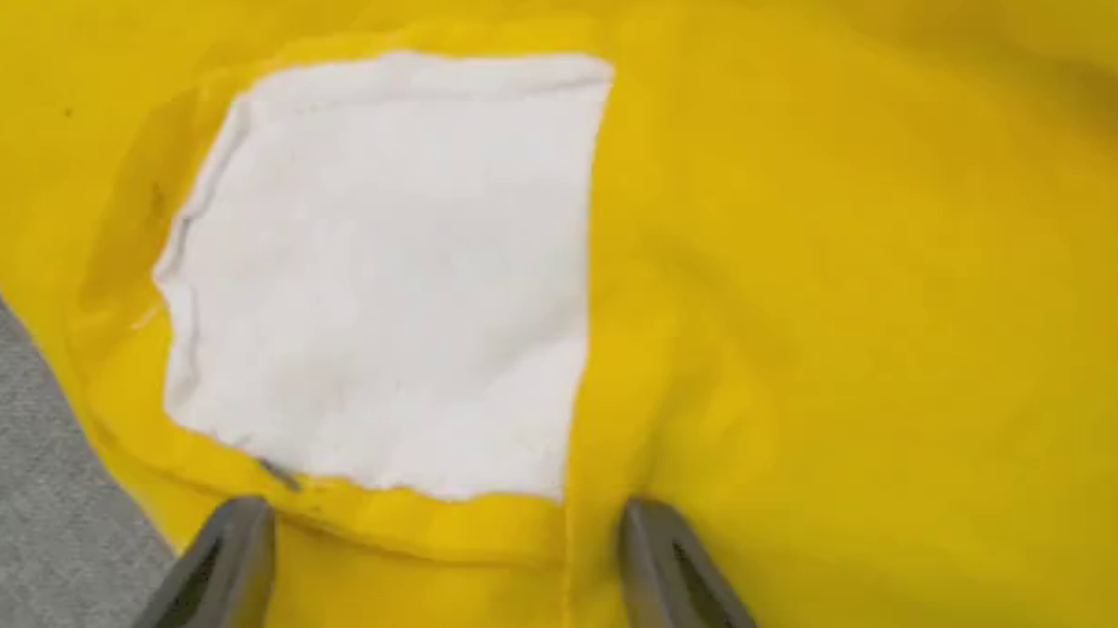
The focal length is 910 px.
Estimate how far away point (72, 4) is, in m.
0.134
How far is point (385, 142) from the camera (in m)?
0.122
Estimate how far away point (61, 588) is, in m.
0.132
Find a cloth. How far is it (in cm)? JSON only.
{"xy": [372, 275], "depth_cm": 11.9}
